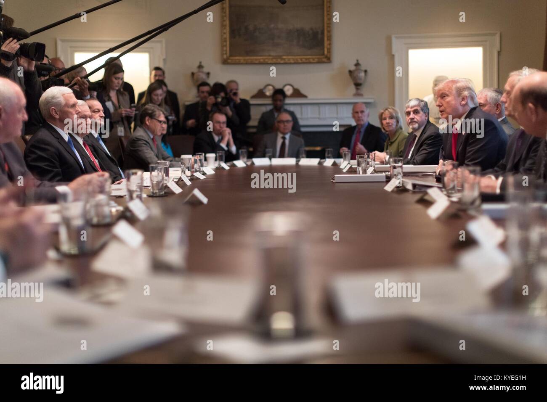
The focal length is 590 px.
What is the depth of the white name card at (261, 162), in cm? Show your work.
Endpoints: (252, 162), (270, 161)
True size ≈ 18.2 cm
Size in the image = √((270 - 252)² + (162 - 161)²) = 18 px
Depth = focal length × true size / size in the image = 590 × 18.2 / 18 = 596.6 cm
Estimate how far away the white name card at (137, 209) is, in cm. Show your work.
Endpoints: (131, 200), (146, 218)
True size ≈ 7.9 cm
Size in the image = √((146 - 131)² + (218 - 200)²) = 23 px
Depth = focal length × true size / size in the image = 590 × 7.9 / 23 = 202.7 cm
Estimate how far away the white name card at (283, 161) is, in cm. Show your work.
Endpoints: (271, 161), (296, 161)
True size ≈ 26.3 cm
Size in the image = 296 - 271 = 25 px
Depth = focal length × true size / size in the image = 590 × 26.3 / 25 = 620.7 cm
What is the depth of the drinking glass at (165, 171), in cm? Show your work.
Endpoints: (165, 160), (165, 184)
True size ≈ 12.7 cm
Size in the image = 184 - 160 = 24 px
Depth = focal length × true size / size in the image = 590 × 12.7 / 24 = 312.2 cm
